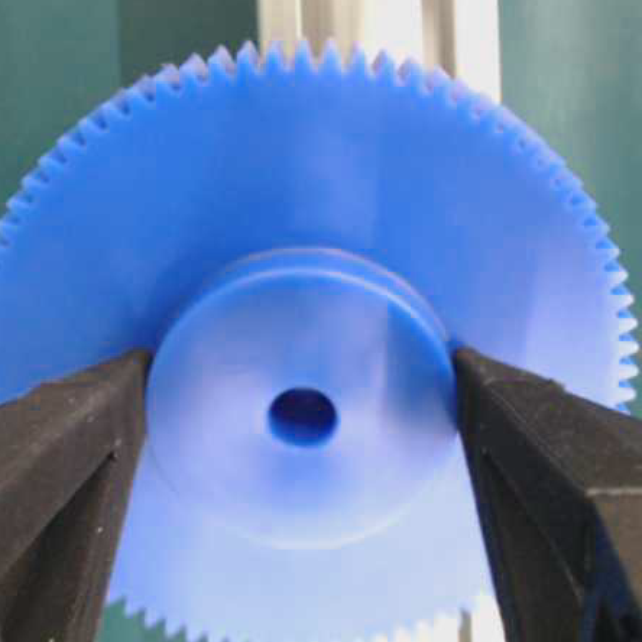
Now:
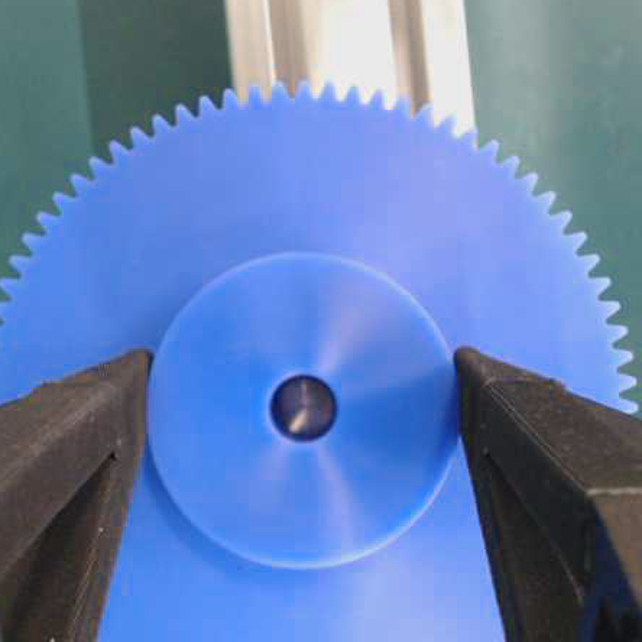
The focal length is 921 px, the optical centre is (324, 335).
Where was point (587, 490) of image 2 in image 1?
on the gripper
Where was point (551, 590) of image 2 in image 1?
on the gripper
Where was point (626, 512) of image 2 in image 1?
on the gripper
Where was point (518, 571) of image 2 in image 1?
on the gripper
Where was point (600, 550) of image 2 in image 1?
on the gripper
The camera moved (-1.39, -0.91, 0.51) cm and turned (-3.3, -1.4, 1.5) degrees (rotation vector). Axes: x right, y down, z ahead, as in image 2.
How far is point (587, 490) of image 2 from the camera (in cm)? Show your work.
Match in image 1: it moves with the camera, so can't triangulate
Estimated depth ≈ 9.8 cm
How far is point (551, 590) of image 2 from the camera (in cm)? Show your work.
Match in image 1: it moves with the camera, so can't triangulate
Estimated depth ≈ 11.4 cm
